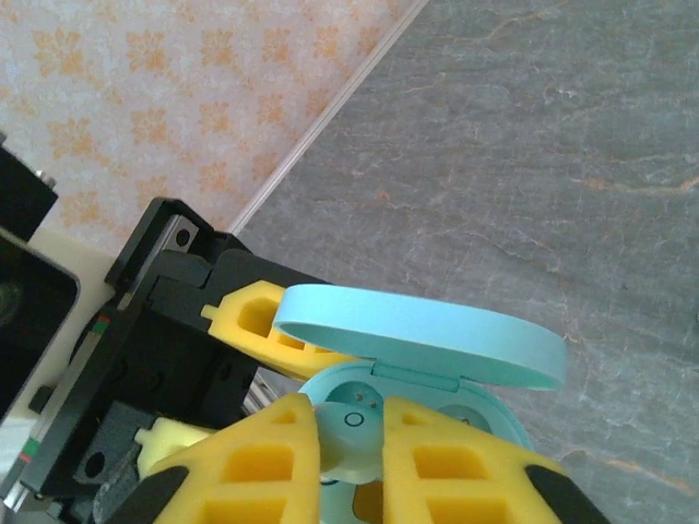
Which way should the gripper move sideways to get away from the case lid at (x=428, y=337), left or right?
Answer:
Left
the move from the case lid at (x=428, y=337) to the pale mint oval case at (x=442, y=360) in camera left/right, up/down, forward/back? Give it in mm. A rough figure will do.
Answer:
Right 6 millimeters / down 8 millimeters / forward 18 millimeters
